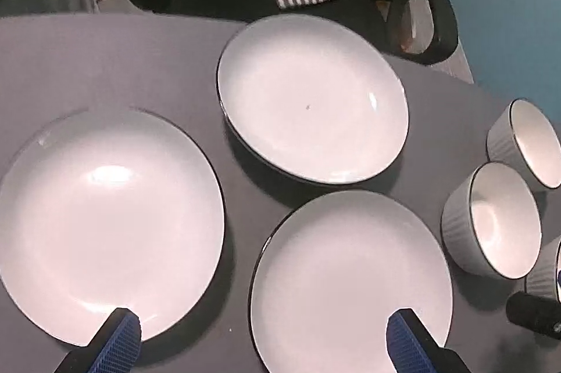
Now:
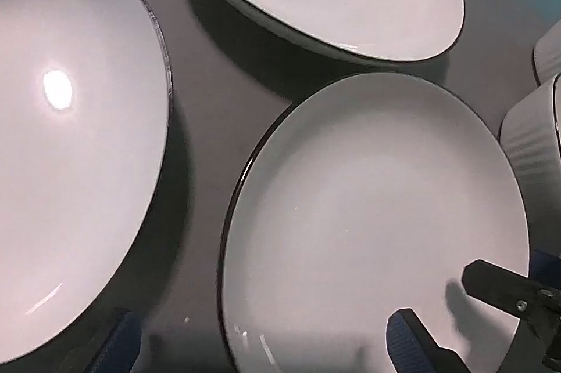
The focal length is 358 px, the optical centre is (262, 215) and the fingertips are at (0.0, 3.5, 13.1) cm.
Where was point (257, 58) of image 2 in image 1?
[268, 181]
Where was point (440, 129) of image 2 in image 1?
[383, 221]
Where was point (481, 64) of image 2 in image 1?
[432, 161]
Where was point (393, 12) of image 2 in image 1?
[358, 140]
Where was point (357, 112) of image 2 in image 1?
[329, 215]
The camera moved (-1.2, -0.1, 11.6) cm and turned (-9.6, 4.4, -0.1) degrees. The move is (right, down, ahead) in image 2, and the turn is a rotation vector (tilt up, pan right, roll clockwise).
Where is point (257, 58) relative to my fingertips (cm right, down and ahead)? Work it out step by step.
Match in image 1: (268, 181)
Lens distortion: too large to triangulate
Estimated depth: about 15.0 cm
Right of the camera: about -0.2 cm
Down from the camera: about -7.1 cm
Offset = (right, down, depth) - fingertips = (-0.2, -7.1, 15.0) - (0.0, 3.5, 13.1) = (-0.2, -10.6, 1.9) cm
Between the fingers? no
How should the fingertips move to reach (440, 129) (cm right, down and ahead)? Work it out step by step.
Match in image 1: (383, 221)
Lens distortion: too large to triangulate
Estimated depth: about 14.4 cm
Right of the camera: about 8.1 cm
Down from the camera: about -3.9 cm
Offset = (right, down, depth) - fingertips = (8.1, -3.9, 14.4) - (0.0, 3.5, 13.1) = (8.1, -7.4, 1.3) cm
Between the fingers? no
